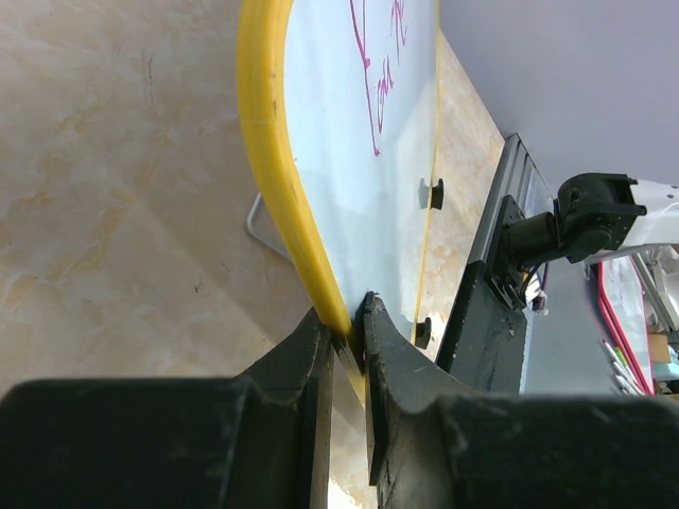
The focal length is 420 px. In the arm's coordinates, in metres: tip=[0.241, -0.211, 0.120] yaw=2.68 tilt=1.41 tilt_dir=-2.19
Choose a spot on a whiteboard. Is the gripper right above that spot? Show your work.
Whiteboard: pixel (359, 63)
Spot straight below the gripper: (210, 358)
Offset right in the image ≈ -0.043 m (measured in the arm's xy plane; from this camera angle, the point appears right of the landing spot)
Offset up in the image ≈ 0.046 m
Image right, in the arm's axes = (cos(yaw), sin(yaw)) = (cos(2.68), sin(2.68)) = (-0.895, 0.445)
Image up, in the arm's axes = (-sin(yaw), cos(yaw)) = (-0.445, -0.895)
Move = offset right × image right + offset up × image up = -0.043 × (-0.895, 0.445) + 0.046 × (-0.445, -0.895) = (0.018, -0.060) m
Target = tip + move = (0.241, -0.211) + (0.018, -0.060) = (0.259, -0.271) m
Distance to move = √(0.018² + (-0.060)²) = 0.063 m
Lined up (within 0.02 m)? 0.063 ≥ 0.02, so no
